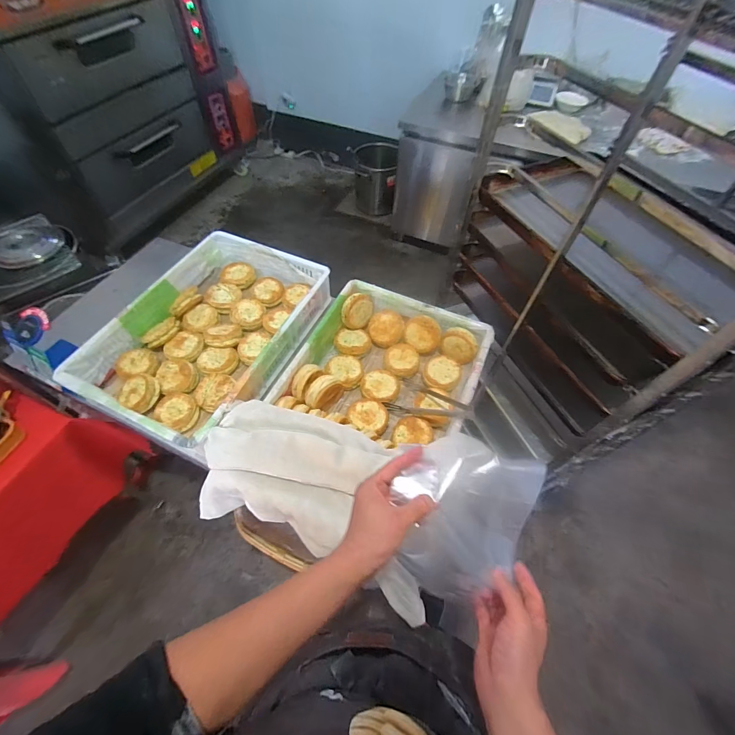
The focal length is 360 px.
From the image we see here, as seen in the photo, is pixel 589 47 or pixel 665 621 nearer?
pixel 665 621

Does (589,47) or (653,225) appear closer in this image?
(653,225)

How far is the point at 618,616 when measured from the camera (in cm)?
144.0

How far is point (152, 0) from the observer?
1902 mm

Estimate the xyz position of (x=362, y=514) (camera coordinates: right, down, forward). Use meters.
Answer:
(-0.006, 0.174, 0.423)

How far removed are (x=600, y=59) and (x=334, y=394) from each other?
240.2cm

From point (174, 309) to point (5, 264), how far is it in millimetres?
1315

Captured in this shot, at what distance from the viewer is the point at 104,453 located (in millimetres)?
1101

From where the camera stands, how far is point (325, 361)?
3.229 ft

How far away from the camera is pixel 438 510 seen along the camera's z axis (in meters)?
0.458

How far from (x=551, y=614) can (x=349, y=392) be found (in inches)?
46.86

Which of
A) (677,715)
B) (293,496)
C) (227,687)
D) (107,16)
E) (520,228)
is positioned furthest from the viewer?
(107,16)

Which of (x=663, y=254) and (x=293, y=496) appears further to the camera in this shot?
(x=663, y=254)

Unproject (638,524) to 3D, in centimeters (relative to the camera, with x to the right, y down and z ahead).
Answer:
(111.1, 64.3, 147.0)

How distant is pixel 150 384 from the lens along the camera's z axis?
2.873 feet

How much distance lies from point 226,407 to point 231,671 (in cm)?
51.4

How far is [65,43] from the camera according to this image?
5.413 feet

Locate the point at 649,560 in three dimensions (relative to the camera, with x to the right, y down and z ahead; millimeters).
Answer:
(1147, 786, 1459)

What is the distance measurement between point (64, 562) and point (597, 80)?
11.084ft

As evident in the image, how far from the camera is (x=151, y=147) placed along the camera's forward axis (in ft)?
7.323

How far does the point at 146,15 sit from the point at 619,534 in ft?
11.160

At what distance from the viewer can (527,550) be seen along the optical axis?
1.475 metres

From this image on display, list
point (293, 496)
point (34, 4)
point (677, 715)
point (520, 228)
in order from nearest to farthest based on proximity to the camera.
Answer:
point (293, 496)
point (520, 228)
point (677, 715)
point (34, 4)
